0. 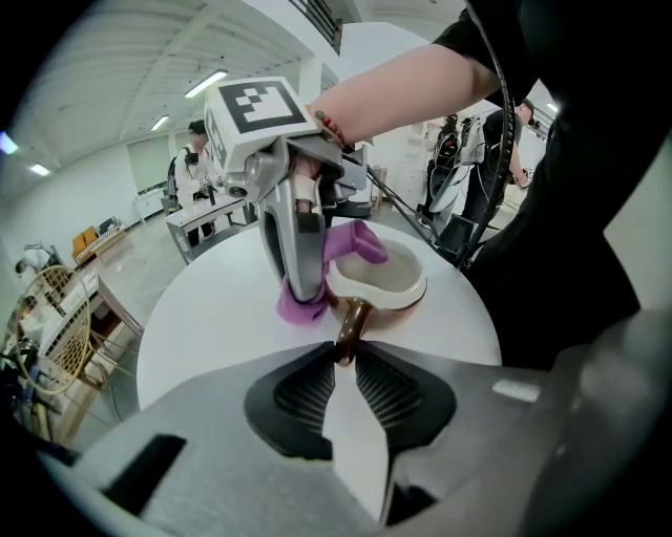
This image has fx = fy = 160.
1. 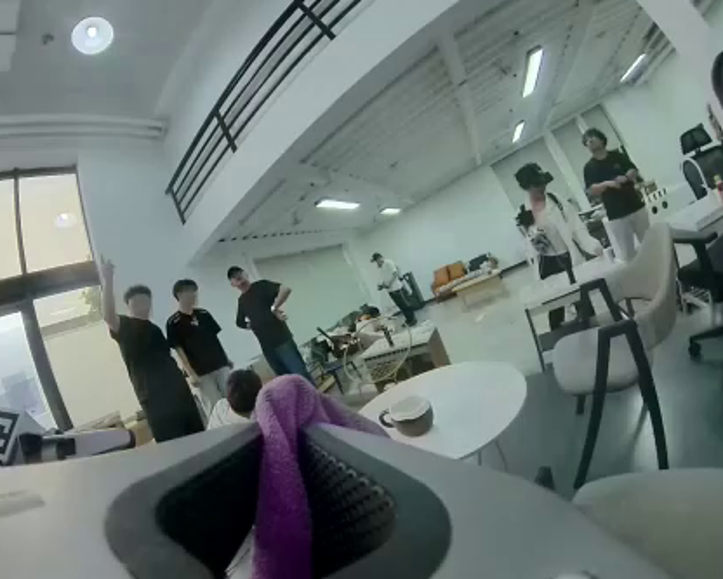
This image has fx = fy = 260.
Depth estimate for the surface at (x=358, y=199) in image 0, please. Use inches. The camera is 79.2 inches from the surface at (x=358, y=199) in image 0.
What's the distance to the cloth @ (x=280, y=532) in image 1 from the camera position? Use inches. The cloth @ (x=280, y=532) in image 1 sits about 2.4 inches away.
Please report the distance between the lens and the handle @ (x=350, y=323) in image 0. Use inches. The handle @ (x=350, y=323) in image 0 sits about 3.6 inches away.
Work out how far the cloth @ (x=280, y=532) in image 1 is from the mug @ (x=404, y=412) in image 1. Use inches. Somewhere around 21.0 inches.
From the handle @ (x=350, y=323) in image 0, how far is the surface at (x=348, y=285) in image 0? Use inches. Roughly 1.0 inches in a straight line.
